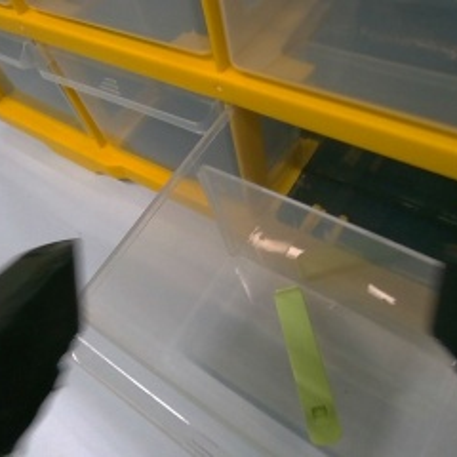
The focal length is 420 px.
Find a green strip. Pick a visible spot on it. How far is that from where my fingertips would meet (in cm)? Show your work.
Where the fingertips would meet: at (247, 252), depth ≈ 11.2 cm
Green strip: at (315, 391), depth ≈ 16.9 cm
Forward = object depth − fingertip depth = 16.9 − 11.2 = 5.7 cm
Right of the fingertips ≈ 3.2 cm
Down from the fingertips ≈ 6.0 cm
Distance = √(forward² + right² + down²) = √(5.7² + 3.2² + 6.0²) = 8.9 cm
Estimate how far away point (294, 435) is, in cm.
18.9
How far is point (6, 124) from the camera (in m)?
0.355
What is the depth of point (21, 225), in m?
0.291
